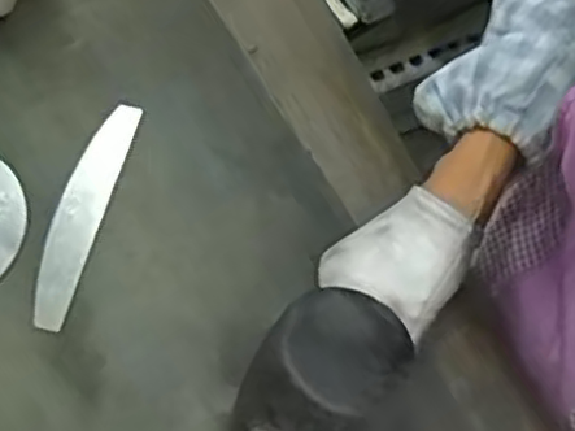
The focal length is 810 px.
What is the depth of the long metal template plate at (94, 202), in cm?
50.7
